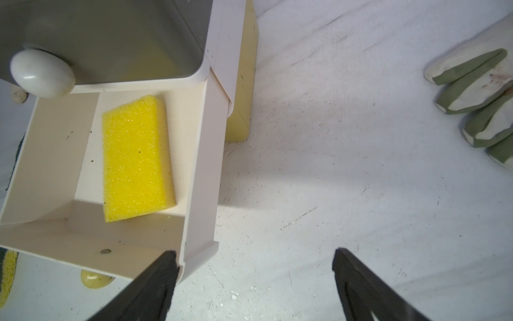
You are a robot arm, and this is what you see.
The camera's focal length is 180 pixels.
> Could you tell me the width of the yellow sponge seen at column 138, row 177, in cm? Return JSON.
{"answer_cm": 7.4}
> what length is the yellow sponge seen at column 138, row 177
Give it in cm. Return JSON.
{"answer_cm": 11.5}
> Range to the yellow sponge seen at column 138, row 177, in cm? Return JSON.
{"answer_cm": 18.2}
